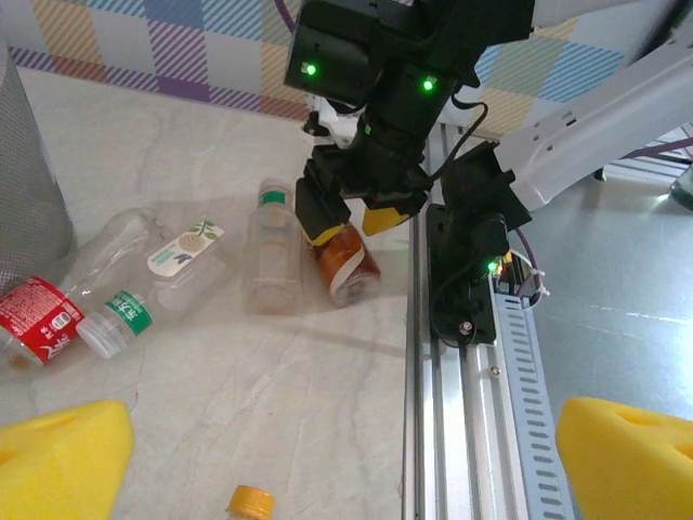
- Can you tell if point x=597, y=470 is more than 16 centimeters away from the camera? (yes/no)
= No
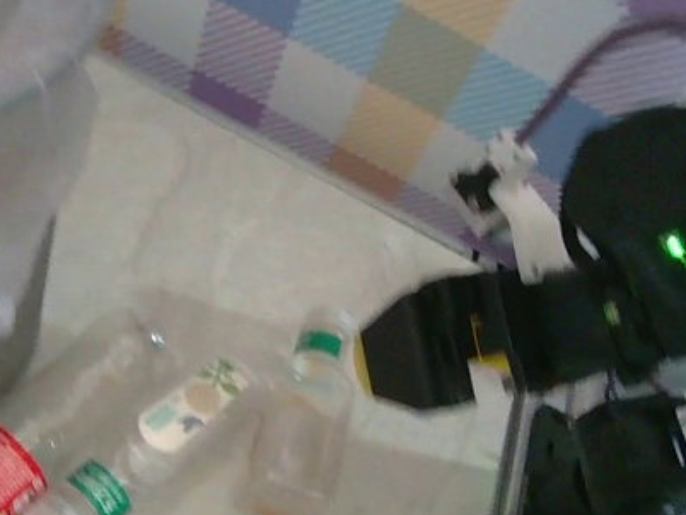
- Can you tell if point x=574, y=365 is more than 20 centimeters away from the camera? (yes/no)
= Yes
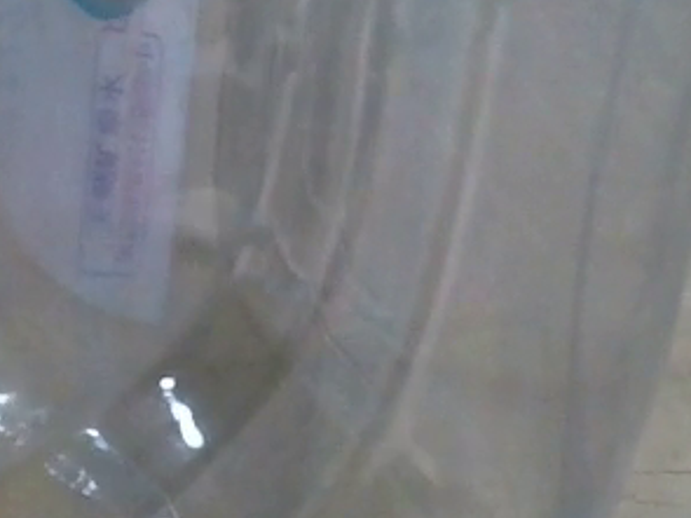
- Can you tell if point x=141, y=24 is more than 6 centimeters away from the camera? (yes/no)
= Yes
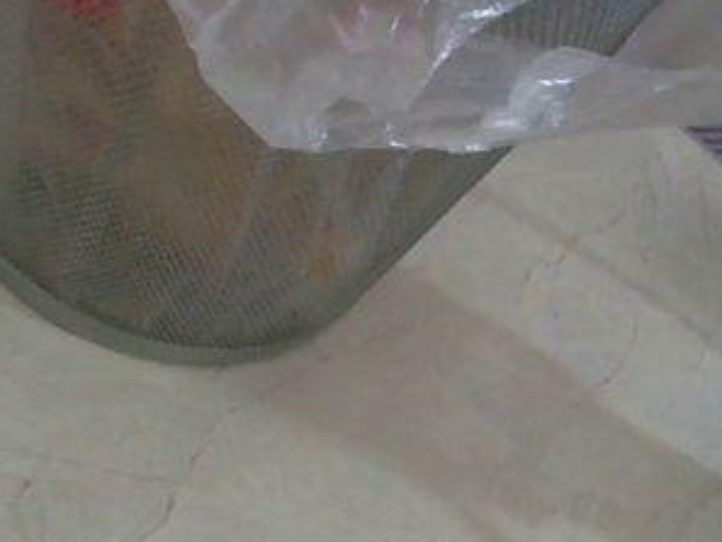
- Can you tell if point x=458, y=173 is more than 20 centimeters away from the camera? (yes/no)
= Yes
